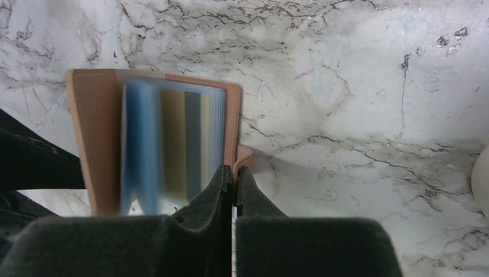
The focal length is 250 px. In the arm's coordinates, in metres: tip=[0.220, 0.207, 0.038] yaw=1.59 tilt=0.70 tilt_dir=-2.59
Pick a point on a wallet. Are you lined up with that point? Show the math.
Wallet: at (94, 85)
Where the gripper would land if it went straight down: (251, 159)
Offset right in the image ≈ -0.070 m
Offset up in the image ≈ 0.051 m
Image right, in the arm's axes = (cos(yaw), sin(yaw)) = (cos(1.59), sin(1.59)) = (-0.019, 1.000)
Image up, in the arm's axes = (-sin(yaw), cos(yaw)) = (-1.000, -0.019)
Move = offset right × image right + offset up × image up = -0.070 × (-0.019, 1.000) + 0.051 × (-1.000, -0.019) = (-0.050, -0.071) m
Target = tip + move = (0.220, 0.207) + (-0.050, -0.071) = (0.170, 0.136) m
Length of the move = √((-0.050)² + (-0.071)²) = 0.087 m
Lined up (within 0.02 m)? 0.087 ≥ 0.02, so no
